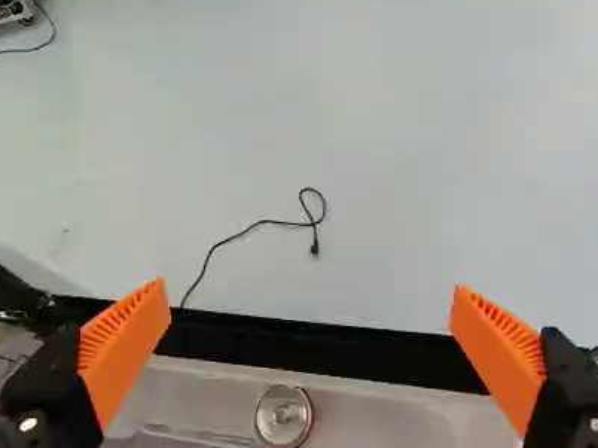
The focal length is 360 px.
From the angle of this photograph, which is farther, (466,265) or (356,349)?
(466,265)

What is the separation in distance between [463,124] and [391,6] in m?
0.99

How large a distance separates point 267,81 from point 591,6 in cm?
178.0

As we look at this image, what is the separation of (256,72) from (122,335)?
1.84 m

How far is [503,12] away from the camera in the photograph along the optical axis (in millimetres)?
1832

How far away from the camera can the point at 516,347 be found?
0.13 metres

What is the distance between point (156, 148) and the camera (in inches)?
62.34

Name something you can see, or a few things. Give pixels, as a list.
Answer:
- thin black cable (256,225)

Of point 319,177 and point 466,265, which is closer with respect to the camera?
point 466,265

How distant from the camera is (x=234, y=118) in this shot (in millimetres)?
1631

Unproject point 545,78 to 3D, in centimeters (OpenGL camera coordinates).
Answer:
(111.6, 65.8, -154.3)

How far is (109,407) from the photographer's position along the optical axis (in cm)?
13.3

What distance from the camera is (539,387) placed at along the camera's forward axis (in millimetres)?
115

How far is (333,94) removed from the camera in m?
1.64

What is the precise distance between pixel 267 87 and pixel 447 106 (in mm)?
837

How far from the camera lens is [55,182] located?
154.6 centimetres

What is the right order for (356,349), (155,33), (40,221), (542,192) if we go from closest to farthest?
(356,349)
(542,192)
(40,221)
(155,33)

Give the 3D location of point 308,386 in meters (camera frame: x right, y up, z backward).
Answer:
(0.009, -0.133, -0.296)
